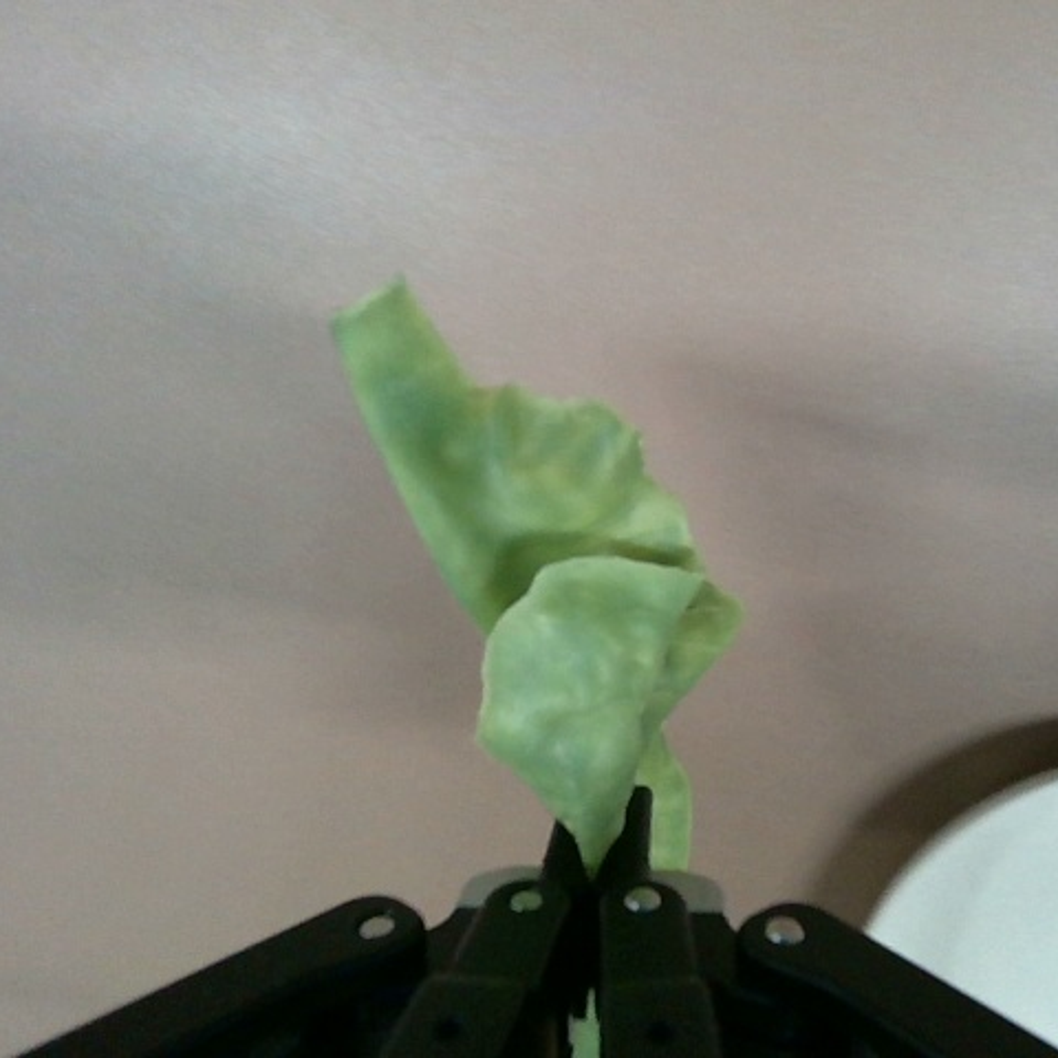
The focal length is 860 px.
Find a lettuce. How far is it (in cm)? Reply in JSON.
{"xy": [541, 602], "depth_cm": 12.9}
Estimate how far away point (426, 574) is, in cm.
27.5
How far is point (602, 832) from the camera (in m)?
0.135
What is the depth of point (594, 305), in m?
0.250
